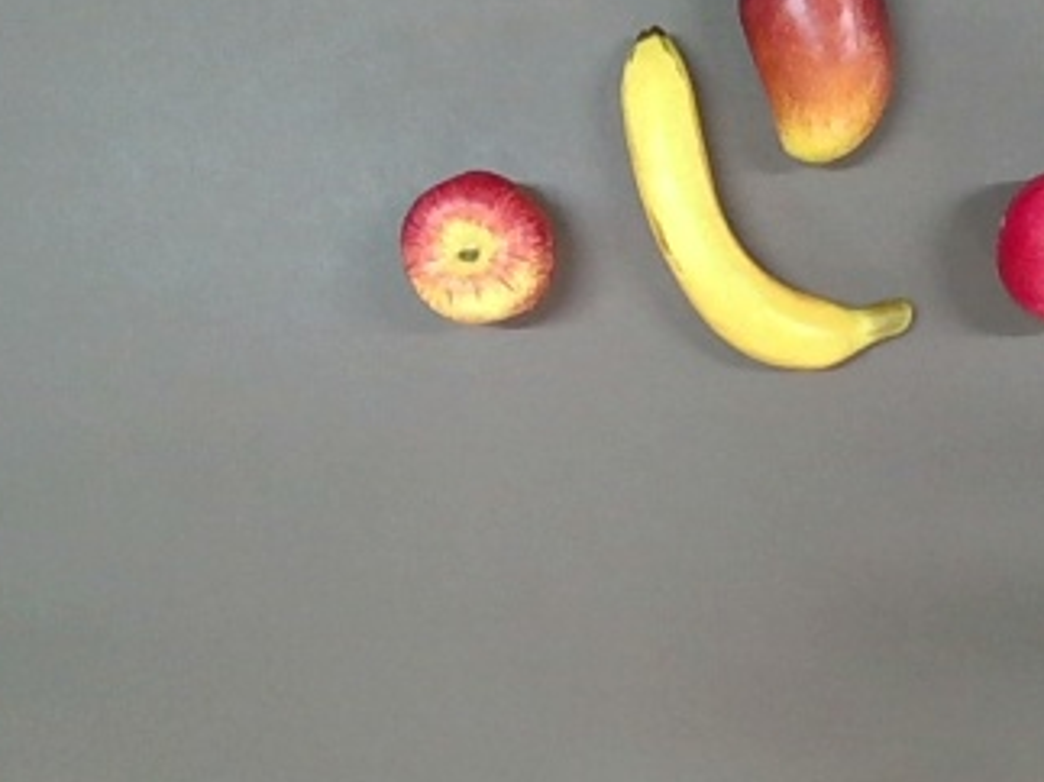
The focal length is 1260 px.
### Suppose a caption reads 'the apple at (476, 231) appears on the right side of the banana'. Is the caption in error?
Yes.

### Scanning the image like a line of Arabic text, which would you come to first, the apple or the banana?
The banana.

